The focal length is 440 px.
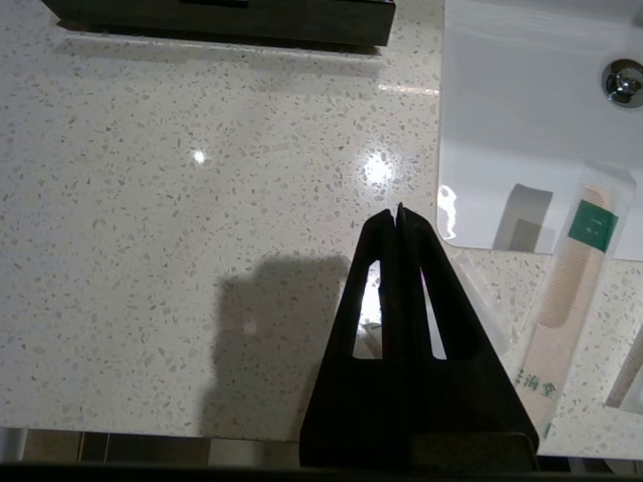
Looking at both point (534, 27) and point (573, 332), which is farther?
point (534, 27)

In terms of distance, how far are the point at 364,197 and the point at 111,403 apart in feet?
0.66

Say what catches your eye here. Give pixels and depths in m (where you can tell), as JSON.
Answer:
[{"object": "squarish packet", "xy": [482, 307]}, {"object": "comb packet", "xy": [573, 294], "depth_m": 0.269}]

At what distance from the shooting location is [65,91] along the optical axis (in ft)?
0.99

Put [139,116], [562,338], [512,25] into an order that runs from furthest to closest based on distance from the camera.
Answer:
1. [512,25]
2. [139,116]
3. [562,338]

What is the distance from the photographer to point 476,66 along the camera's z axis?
17.59 inches

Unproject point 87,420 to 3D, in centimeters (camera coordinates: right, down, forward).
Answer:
(-13.9, 10.8, 27.0)

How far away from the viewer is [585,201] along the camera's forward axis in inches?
11.01

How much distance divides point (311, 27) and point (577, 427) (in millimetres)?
306

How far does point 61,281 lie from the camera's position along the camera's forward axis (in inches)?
11.13

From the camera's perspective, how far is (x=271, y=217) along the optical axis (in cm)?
28.5

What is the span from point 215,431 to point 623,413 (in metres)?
0.26

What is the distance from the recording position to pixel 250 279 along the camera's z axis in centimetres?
28.0

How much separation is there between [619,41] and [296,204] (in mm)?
432

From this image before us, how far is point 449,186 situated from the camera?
419 mm

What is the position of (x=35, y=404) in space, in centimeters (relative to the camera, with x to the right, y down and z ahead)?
(-17.0, 9.8, 27.3)

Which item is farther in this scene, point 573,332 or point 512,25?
point 512,25

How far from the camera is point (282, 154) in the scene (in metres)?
0.29
